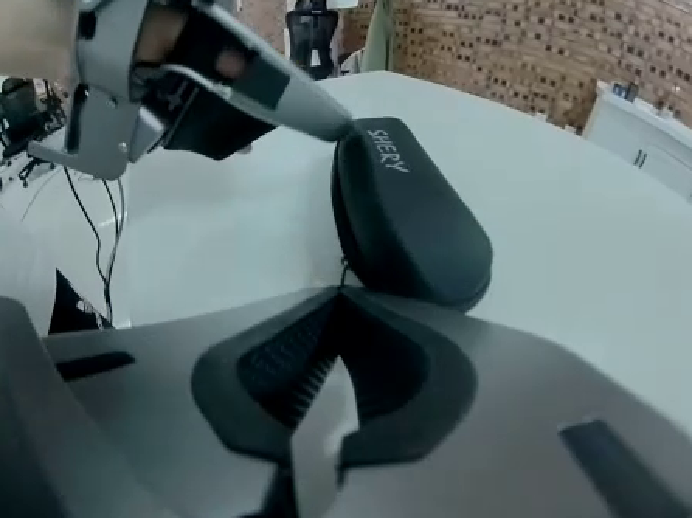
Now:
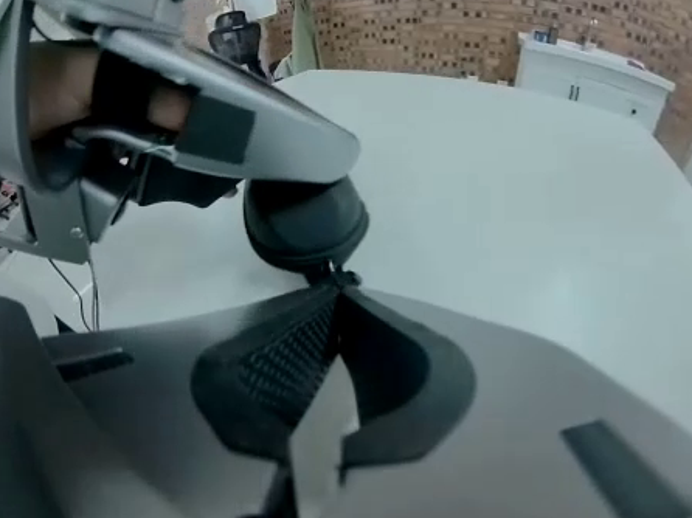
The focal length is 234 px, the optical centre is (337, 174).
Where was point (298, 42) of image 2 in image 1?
[372, 40]
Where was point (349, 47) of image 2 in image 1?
[422, 55]
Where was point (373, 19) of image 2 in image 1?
[452, 32]
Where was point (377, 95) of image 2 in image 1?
[450, 115]
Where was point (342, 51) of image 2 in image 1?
[413, 58]
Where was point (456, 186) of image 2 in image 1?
[520, 240]
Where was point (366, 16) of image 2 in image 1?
[446, 28]
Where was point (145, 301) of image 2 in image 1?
[171, 271]
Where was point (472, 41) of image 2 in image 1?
[549, 77]
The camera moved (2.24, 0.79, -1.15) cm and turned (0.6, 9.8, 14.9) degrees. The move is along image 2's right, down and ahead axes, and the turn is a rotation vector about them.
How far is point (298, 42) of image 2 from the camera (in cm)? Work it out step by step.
Match in image 1: (372, 40)
Lens distortion: too large to triangulate
Estimated depth: about 188.6 cm
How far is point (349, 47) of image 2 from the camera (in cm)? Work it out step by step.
Match in image 1: (422, 55)
Lens distortion: too large to triangulate
Estimated depth: about 214.4 cm
